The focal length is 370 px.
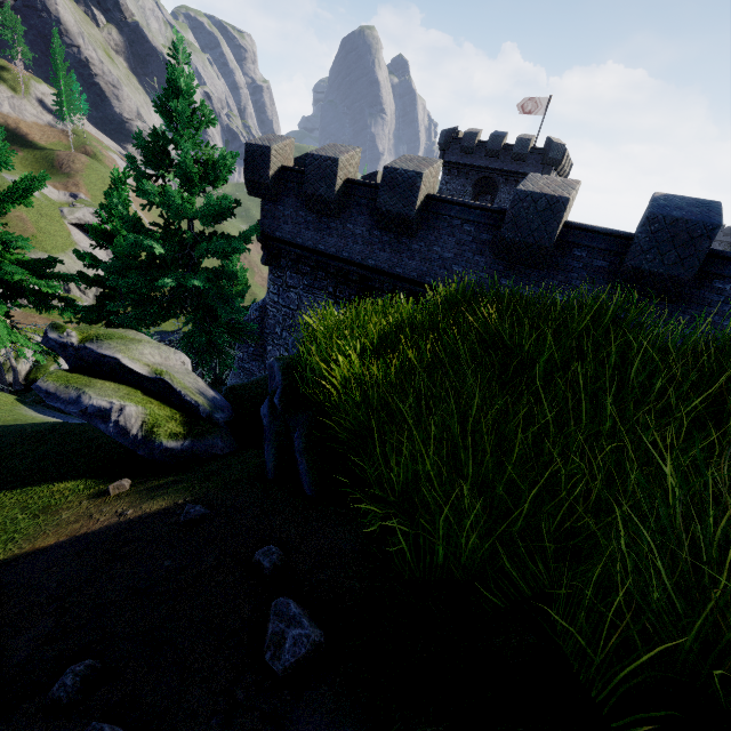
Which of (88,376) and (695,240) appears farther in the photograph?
(695,240)

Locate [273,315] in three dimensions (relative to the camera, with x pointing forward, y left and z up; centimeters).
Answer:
(1666, 419, 226)

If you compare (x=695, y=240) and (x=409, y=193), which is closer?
(x=695, y=240)

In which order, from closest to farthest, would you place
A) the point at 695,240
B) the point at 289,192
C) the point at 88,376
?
the point at 88,376
the point at 695,240
the point at 289,192

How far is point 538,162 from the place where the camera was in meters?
33.4

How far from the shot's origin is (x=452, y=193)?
35.5 metres

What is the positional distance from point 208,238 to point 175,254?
1.30m

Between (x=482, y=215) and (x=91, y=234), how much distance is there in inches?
616

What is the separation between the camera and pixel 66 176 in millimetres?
55500

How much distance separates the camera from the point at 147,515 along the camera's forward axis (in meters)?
3.49

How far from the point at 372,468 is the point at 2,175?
218 feet

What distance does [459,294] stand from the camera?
5.21 meters

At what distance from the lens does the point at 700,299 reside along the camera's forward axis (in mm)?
8555

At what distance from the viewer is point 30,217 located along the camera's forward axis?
42.1 metres

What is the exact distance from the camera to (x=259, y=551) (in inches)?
95.4

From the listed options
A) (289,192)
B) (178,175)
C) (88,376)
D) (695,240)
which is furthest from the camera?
(289,192)

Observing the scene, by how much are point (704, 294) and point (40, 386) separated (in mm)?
12763

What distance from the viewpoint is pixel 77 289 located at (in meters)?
41.5

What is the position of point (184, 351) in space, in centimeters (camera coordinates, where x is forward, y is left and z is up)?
(1378, 683, 54)

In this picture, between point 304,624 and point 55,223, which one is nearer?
point 304,624

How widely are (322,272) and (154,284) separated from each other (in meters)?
5.97

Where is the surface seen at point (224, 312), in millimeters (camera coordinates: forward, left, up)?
(12453, 4806, 1810)

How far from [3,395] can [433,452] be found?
1297cm
